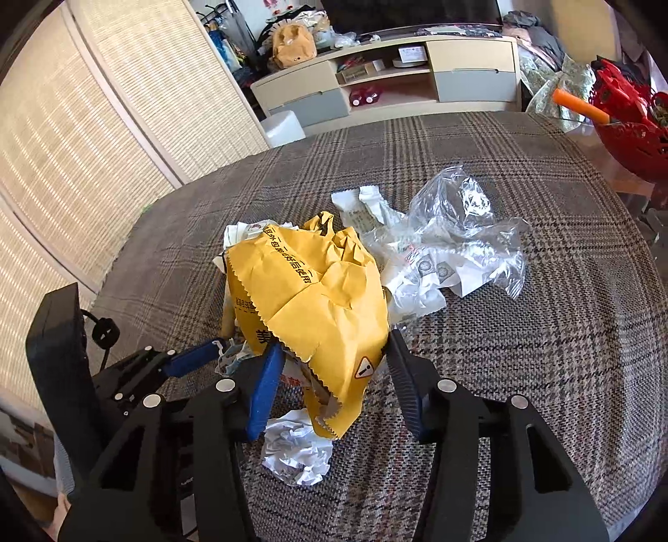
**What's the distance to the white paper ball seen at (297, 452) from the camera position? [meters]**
Close to 0.120 m.

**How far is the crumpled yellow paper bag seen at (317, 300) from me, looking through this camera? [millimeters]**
It's roughly 104 mm from the lens.

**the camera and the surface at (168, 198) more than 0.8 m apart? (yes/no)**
No

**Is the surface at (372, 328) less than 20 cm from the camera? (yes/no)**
Yes

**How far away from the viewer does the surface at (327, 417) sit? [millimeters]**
Roughly 104 mm from the viewpoint.

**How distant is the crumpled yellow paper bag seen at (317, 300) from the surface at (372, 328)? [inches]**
It comes to 1.1 in.

